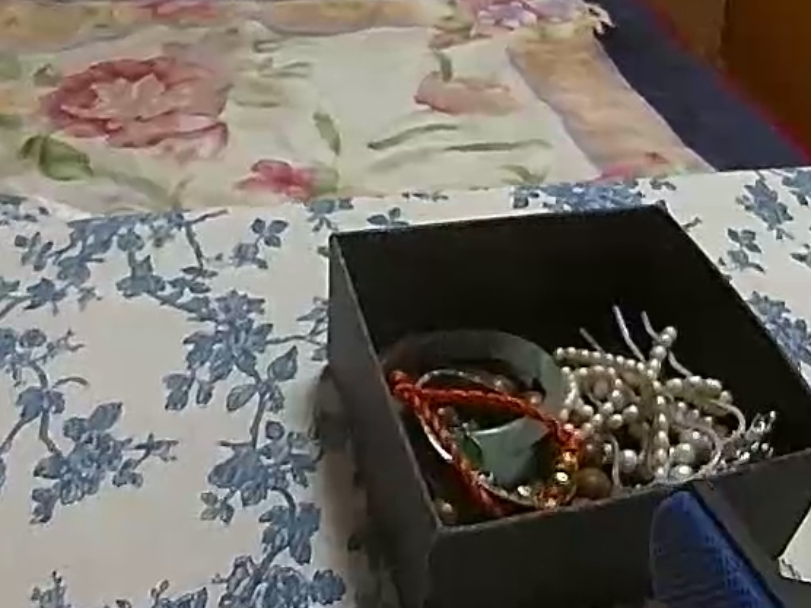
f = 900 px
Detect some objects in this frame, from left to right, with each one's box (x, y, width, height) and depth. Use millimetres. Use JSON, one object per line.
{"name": "green bangle", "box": [382, 330, 185, 160], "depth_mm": 270}
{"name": "red beaded bracelet", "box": [388, 372, 195, 146], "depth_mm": 267}
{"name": "pearl necklace", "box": [554, 306, 219, 184], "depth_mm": 281}

